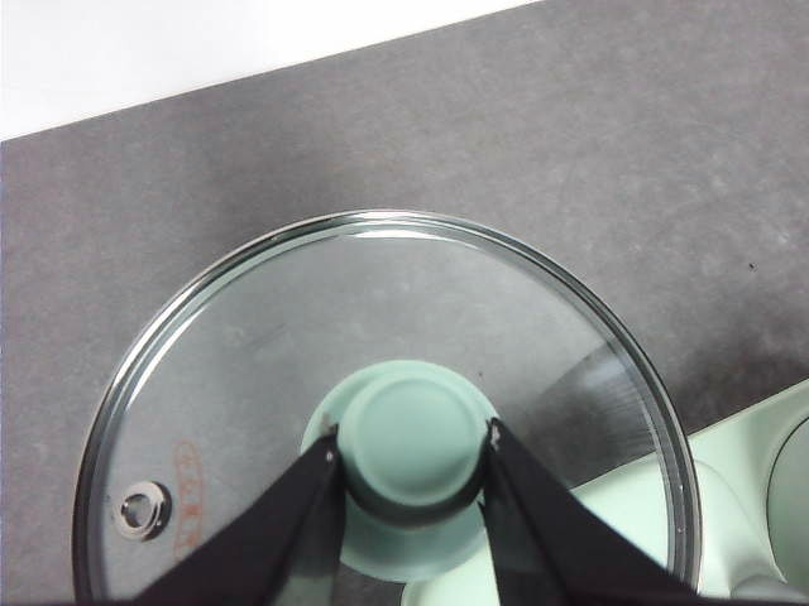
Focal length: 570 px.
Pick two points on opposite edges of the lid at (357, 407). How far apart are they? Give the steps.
Physical span ≈ 14.9 cm
Endpoints: (101, 407), (670, 407)
Apparent span = 670 − 101 = 569 px
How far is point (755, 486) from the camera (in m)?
0.307
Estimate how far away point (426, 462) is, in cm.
10.5
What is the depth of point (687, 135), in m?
0.468
